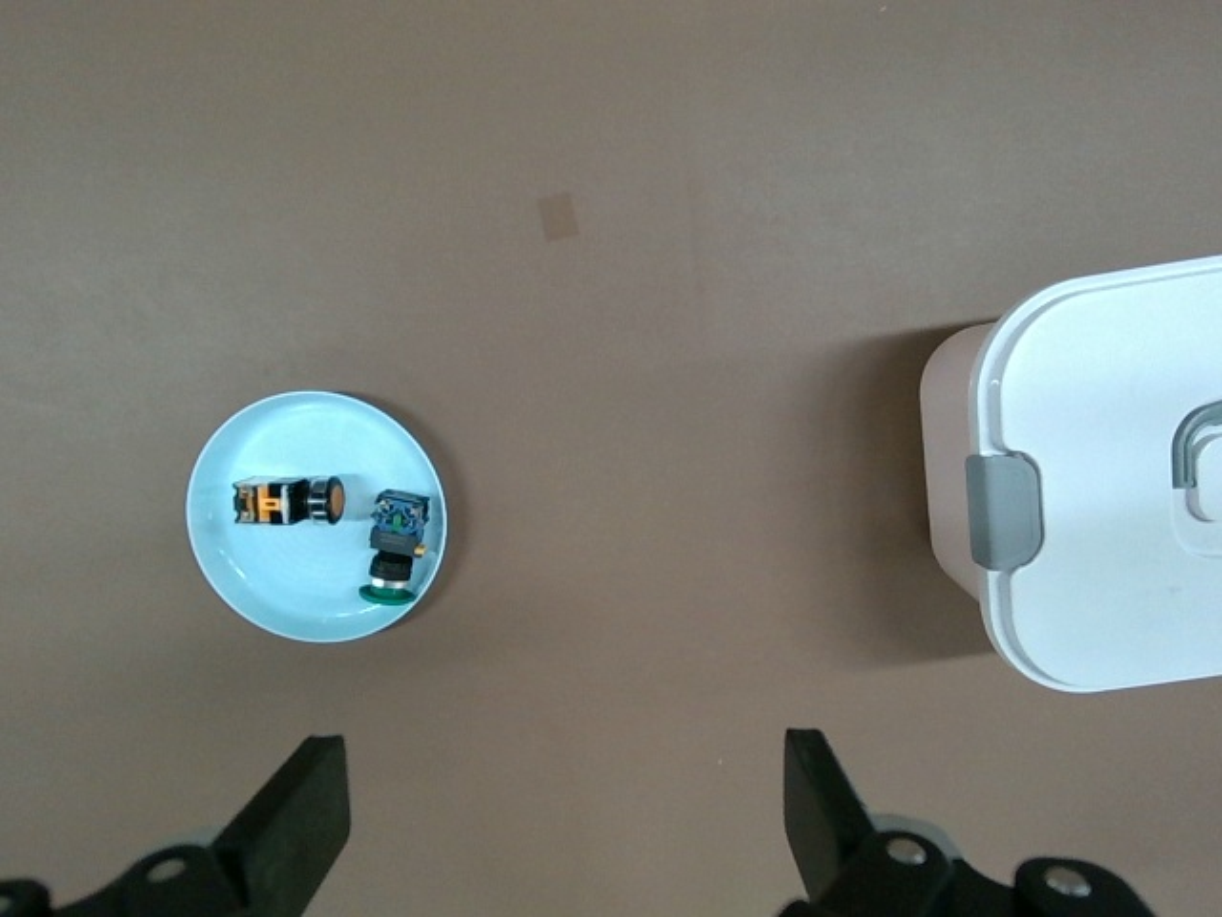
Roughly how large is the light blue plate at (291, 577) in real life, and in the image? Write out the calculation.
Physical size ≈ 18.4 cm
Opposite edges: (188, 516), (445, 516)
Size in the image = 445 - 188 = 257 px
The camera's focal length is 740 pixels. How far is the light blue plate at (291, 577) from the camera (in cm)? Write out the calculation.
Distance from the camera = focal length · physical size / size in the image = 740 · 18.4 / 257 = 53.0 cm
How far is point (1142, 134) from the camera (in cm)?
52.0
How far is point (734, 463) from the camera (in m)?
0.550
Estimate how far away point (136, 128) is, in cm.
50.6
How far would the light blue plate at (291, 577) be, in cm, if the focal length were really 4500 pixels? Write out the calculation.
Distance from the camera = focal length · physical size / size in the image = 4500 · 18.4 / 257 = 322.2 cm
